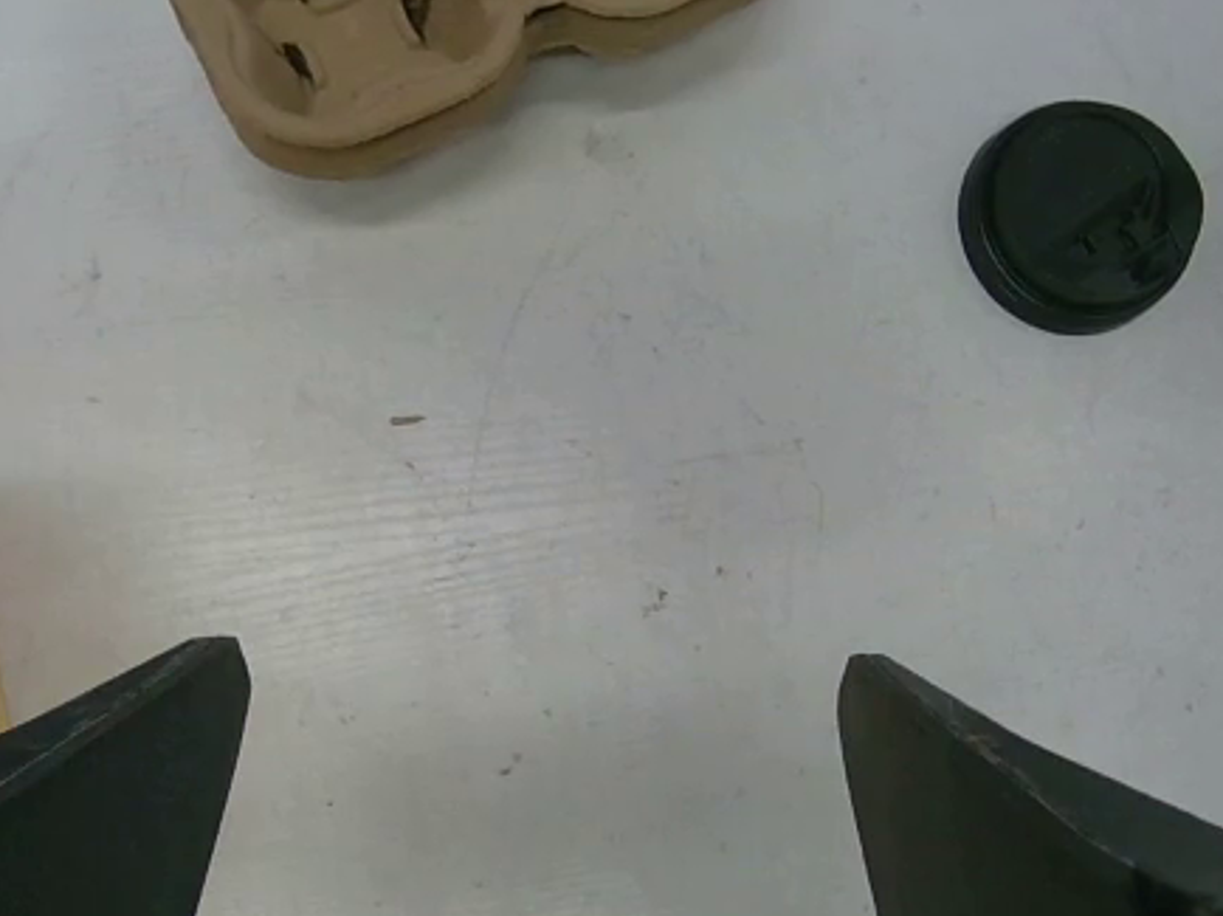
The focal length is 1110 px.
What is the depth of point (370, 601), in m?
0.40
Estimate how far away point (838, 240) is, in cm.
42.8
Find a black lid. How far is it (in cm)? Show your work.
Pixel: (1077, 218)
Edge pixels: (995, 299), (1162, 132)
Span in pixels = √((1162 − 995)² + (299 − 132)²) = 236 px
Physical span ≈ 9.0 cm
Distance = focal length × physical span ÷ span in pixels = 1110 × 9.0 ÷ 236 = 42.3 cm
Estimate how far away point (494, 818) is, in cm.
39.6
